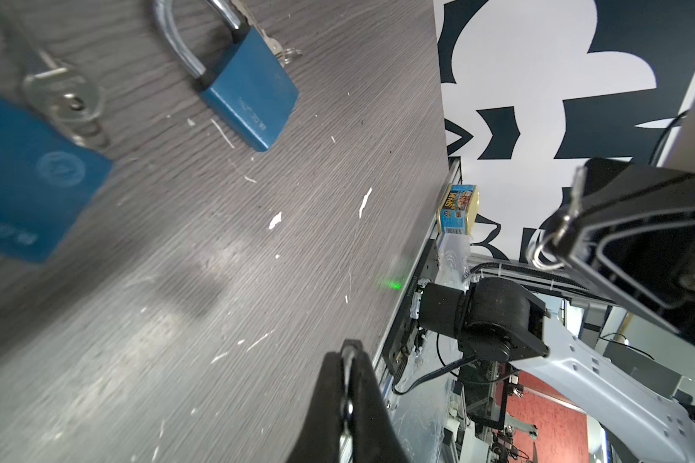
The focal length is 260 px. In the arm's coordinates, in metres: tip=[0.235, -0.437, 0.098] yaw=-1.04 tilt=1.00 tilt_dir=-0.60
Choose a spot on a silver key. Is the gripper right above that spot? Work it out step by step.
Silver key: pixel (60, 92)
Spot straight below the gripper: (217, 312)
Offset right in the picture ≈ -0.053 m
Offset up in the picture ≈ 0.092 m
Picture right, in the arm's axes = (cos(yaw), sin(yaw)) = (cos(-1.04), sin(-1.04)) = (0.506, -0.862)
Picture up, in the arm's axes = (-sin(yaw), cos(yaw)) = (0.862, 0.506)
Move = offset right * picture right + offset up * picture up = -0.053 * (0.506, -0.862) + 0.092 * (0.862, 0.506) = (0.052, 0.092) m
New position = tip + move = (0.235, -0.437) + (0.052, 0.092) = (0.287, -0.345) m
Length of the move = sqrt(0.052^2 + 0.092^2) = 0.106 m
Lined up (within 0.02 m)? 0.106 >= 0.02, so no
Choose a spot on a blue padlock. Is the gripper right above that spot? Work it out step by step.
Blue padlock: pixel (251, 93)
Spot straight below the gripper: (217, 312)
Offset right in the picture ≈ 0.012 m
Offset up in the picture ≈ 0.107 m
Picture right, in the arm's axes = (cos(yaw), sin(yaw)) = (cos(-1.04), sin(-1.04)) = (0.506, -0.862)
Picture up, in the arm's axes = (-sin(yaw), cos(yaw)) = (0.862, 0.506)
Move = offset right * picture right + offset up * picture up = 0.012 * (0.506, -0.862) + 0.107 * (0.862, 0.506) = (0.098, 0.044) m
New position = tip + move = (0.235, -0.437) + (0.098, 0.044) = (0.333, -0.393) m
Length of the move = sqrt(0.098^2 + 0.044^2) = 0.107 m
Lined up (within 0.02 m)? 0.107 >= 0.02, so no
